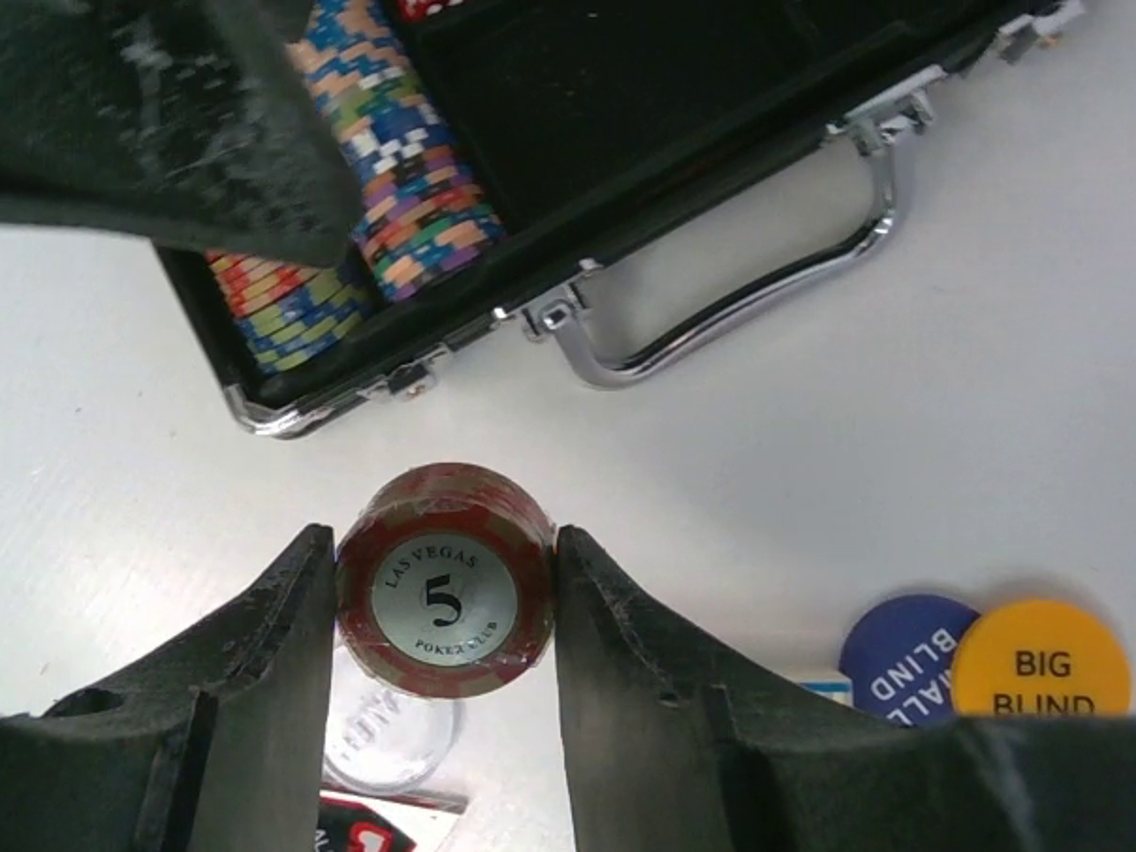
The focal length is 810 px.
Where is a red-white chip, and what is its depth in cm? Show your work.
Location: (442, 567)
Edge pixels: (445, 463), (445, 696)
Size in the image = 696 - 463 = 233 px
Physical size ≈ 4.2 cm
Depth = focal length · physical size / size in the image = 810 · 4.2 / 233 = 14.6 cm
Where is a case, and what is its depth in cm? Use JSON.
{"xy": [625, 106], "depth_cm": 25.2}
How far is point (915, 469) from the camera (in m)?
0.242
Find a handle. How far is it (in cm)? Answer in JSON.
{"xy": [886, 125], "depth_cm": 21.9}
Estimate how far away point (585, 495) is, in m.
0.257
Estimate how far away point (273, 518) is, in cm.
27.3
